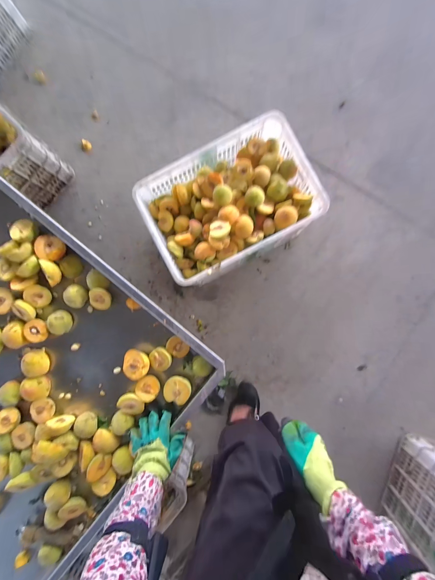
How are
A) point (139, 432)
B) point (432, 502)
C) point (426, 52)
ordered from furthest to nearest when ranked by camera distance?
1. point (426, 52)
2. point (432, 502)
3. point (139, 432)

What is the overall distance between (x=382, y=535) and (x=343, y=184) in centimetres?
106.7

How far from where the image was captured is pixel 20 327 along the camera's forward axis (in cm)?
61.0

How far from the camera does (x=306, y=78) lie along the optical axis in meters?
1.011

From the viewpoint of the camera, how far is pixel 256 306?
1005mm

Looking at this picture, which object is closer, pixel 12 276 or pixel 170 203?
pixel 12 276

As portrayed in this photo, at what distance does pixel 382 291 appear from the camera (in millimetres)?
993

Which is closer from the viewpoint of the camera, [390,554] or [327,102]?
[390,554]

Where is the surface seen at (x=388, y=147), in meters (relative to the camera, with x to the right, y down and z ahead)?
(0.696, -0.578, 0.981)

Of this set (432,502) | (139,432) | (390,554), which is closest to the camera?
(390,554)

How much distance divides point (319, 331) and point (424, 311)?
1.505 ft

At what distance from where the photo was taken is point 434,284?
3.239ft

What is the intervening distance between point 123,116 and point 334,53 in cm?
94.7

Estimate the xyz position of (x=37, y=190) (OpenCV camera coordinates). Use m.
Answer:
(-0.714, -0.396, 0.958)

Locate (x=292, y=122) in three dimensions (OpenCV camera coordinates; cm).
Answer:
(32.2, -72.1, 104.0)

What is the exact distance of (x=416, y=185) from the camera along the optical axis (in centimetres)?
95.3

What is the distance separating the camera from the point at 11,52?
1.075 m

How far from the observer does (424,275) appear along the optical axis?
0.987 meters

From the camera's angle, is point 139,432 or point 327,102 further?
point 327,102

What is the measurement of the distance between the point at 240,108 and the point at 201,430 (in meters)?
1.405

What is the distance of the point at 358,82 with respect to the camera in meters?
1.015

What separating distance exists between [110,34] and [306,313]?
140.5 cm

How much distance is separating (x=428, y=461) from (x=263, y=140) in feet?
4.108
